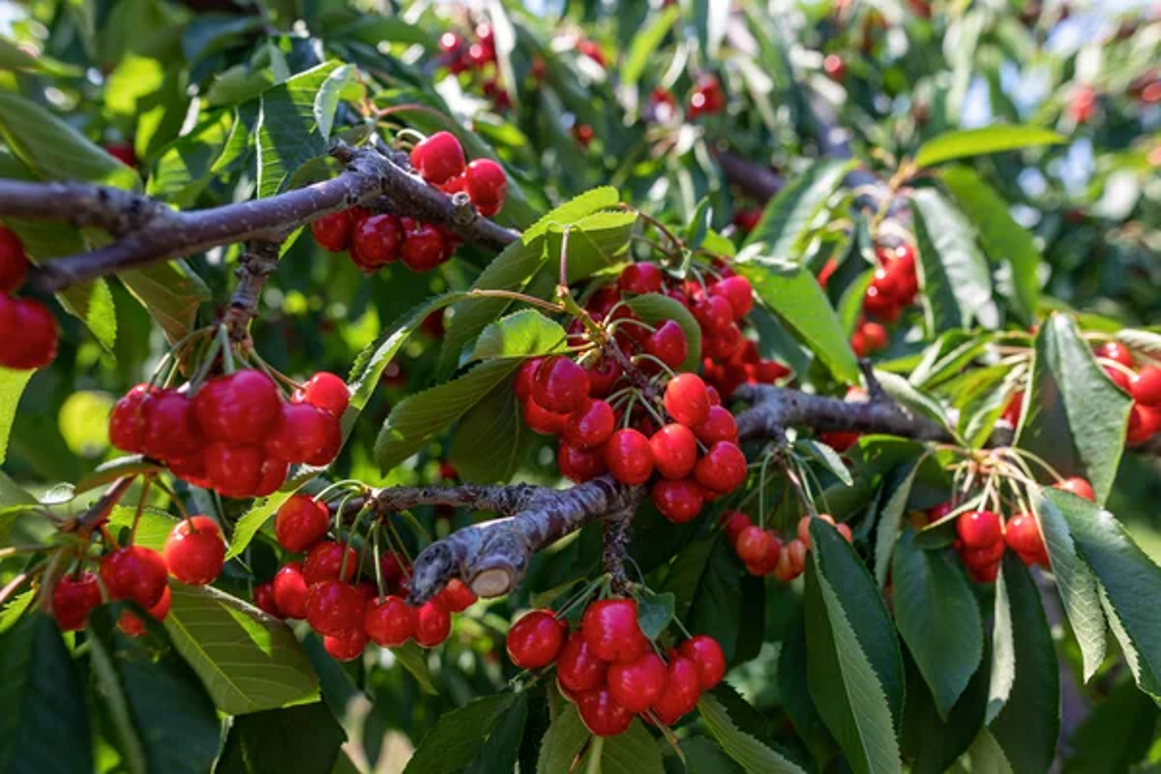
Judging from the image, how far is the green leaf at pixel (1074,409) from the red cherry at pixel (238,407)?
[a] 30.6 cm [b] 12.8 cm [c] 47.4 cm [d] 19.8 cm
[a]
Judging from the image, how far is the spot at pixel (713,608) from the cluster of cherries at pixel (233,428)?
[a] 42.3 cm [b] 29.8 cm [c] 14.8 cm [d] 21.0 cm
[d]
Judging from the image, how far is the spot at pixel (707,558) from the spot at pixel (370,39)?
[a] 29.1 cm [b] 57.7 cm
[a]
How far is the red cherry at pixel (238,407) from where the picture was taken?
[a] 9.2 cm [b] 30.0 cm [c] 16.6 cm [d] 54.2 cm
[b]
